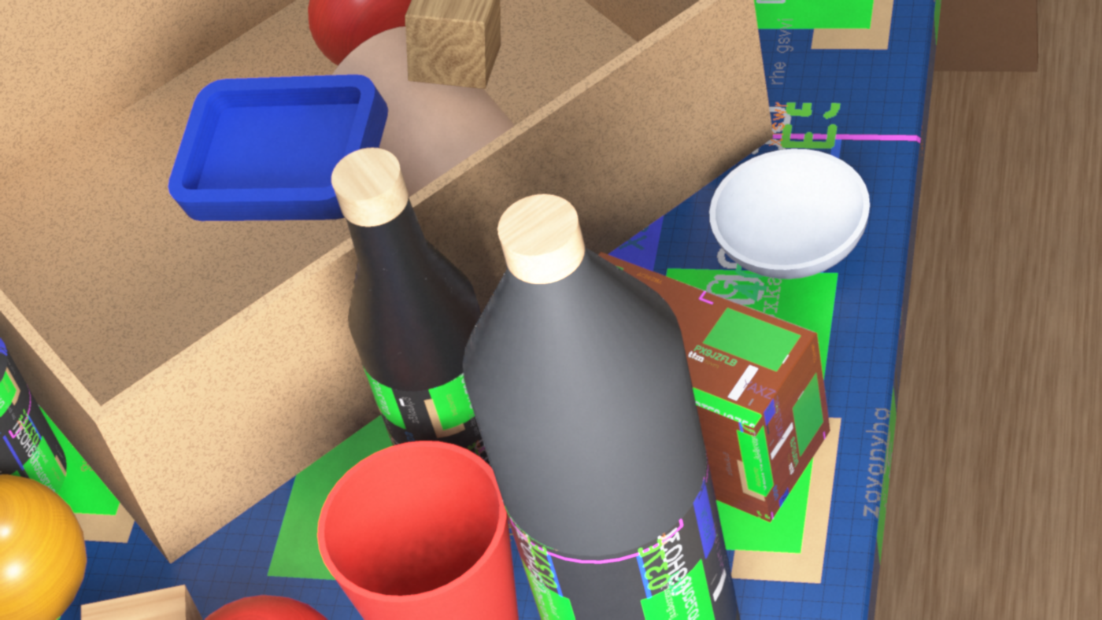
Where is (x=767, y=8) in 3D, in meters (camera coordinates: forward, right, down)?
(1.386, 0.124, -0.174)

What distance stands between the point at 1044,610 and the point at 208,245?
941mm

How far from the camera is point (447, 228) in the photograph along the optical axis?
119.5 cm

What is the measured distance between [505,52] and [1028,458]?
2.882 feet

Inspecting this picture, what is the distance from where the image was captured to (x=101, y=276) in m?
1.338

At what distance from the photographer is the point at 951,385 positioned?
2.164 m

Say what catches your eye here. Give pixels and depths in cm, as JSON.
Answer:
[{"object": "bowl", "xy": [789, 213], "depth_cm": 128.0}]

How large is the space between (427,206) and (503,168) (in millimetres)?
46

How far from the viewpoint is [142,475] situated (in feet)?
3.802

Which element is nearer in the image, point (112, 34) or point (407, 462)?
point (407, 462)

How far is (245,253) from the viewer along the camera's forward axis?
1.330 meters

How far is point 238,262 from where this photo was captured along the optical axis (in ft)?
4.354

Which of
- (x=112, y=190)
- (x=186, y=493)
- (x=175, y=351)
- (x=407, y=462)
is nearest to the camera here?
(x=407, y=462)

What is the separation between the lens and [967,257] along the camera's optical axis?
225.3cm

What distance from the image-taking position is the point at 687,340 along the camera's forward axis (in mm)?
1140

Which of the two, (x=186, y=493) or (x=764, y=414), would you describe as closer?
(x=764, y=414)

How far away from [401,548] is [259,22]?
0.435 meters

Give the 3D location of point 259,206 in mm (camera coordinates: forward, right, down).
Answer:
(1239, -150, -53)
